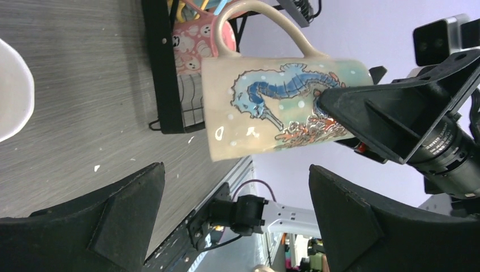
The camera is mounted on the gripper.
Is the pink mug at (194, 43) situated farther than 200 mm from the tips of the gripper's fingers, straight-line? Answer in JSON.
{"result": true}
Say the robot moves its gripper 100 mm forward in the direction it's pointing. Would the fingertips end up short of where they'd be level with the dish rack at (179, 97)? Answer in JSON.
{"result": true}
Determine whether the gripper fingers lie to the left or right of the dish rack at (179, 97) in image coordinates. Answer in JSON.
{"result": "right"}
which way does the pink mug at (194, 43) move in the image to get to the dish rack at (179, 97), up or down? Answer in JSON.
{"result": "down"}
